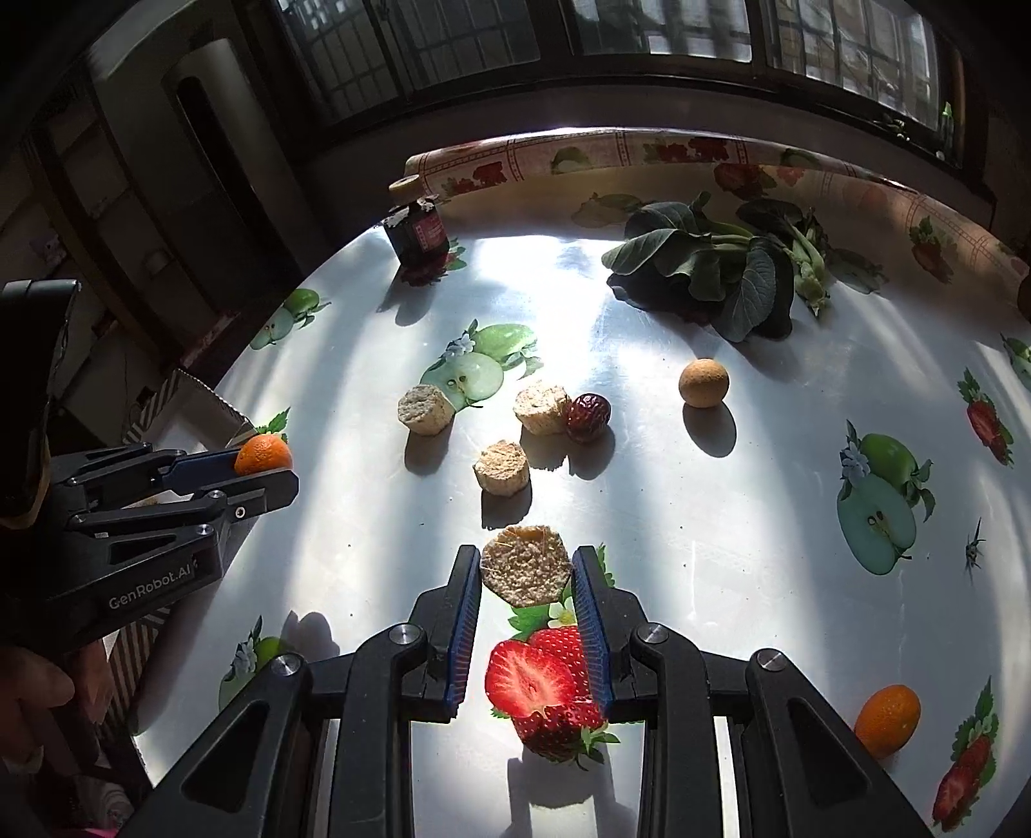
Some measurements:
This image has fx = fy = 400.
Input: If I stand where the camera is, which way do I move my hand to go from the brown longan to the beige cake round, left or right?
Output: left
Input: For which would a laser rangefinder at the camera measure a longer light flight time: the beige cake round or the dark jar?
Output: the dark jar
Input: Which direction, right or left as seen in the image, should the beige cake round be nudged to get it closer to the brown longan?
Output: right
Input: Suppose a cable pulls the dark jar and the red date toward the lens at the same speed. Does the red date arrive first?
Output: yes
Input: If a horizontal line sweeps up the photo from its bottom edge, which would it touch first, the dark jar or the red date?
Output: the red date
Input: Suppose a light puff of air blows the dark jar slightly toward the camera's left. Do the dark jar and the red date end up closer together or further apart?
Output: further apart
